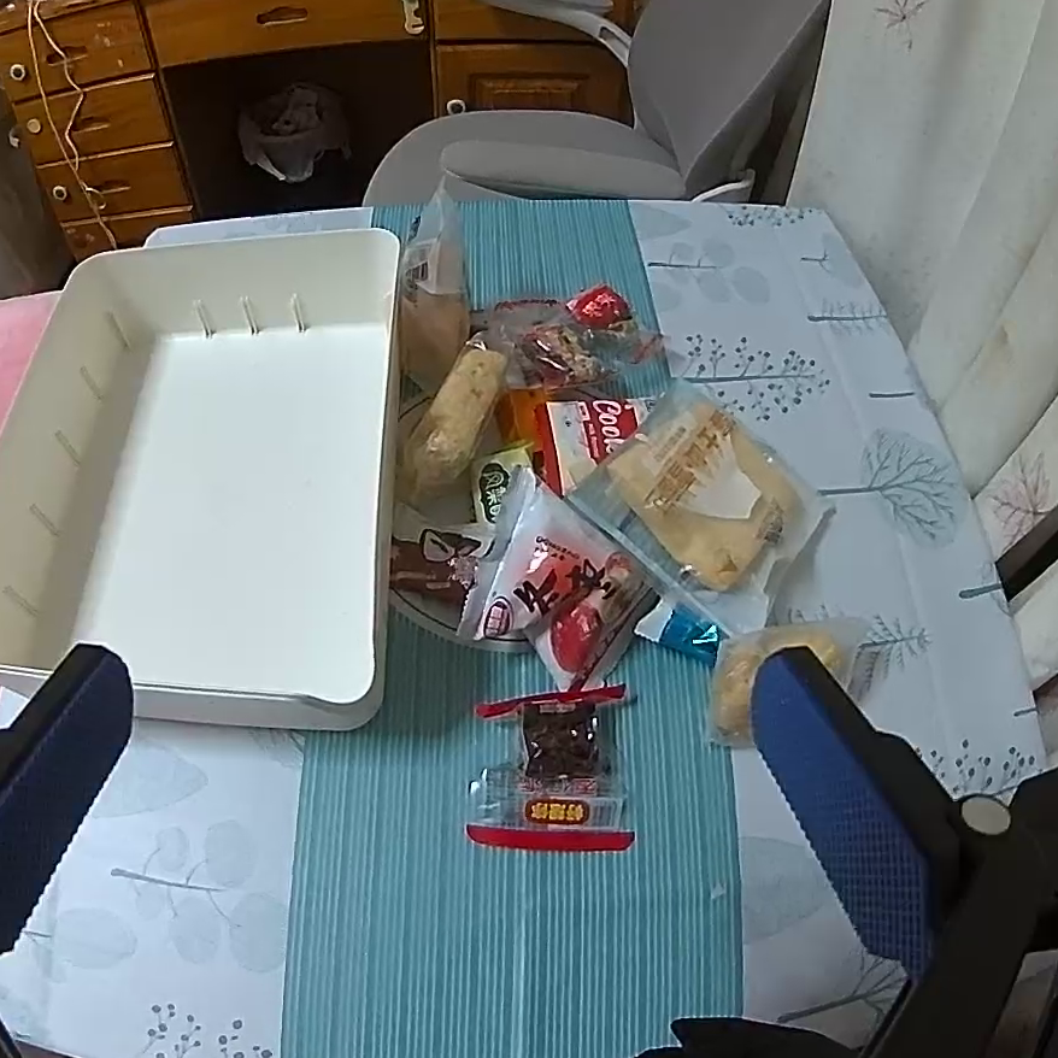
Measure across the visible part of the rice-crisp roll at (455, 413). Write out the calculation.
Actual size ≈ 10.5 cm
Endpoints: (415, 500), (486, 347)
Size in pixels = √((486 - 415)² + (500 - 347)²) = 169 px
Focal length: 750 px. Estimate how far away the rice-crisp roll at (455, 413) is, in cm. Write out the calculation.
Depth = focal length · actual size / size in pixels = 750 · 10.5 / 169 = 46.6 cm
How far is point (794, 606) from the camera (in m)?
0.414
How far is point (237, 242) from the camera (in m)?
0.508
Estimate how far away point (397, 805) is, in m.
0.361
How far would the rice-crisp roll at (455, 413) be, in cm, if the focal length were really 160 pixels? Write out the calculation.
Depth = focal length · actual size / size in pixels = 160 · 10.5 / 169 = 9.9 cm
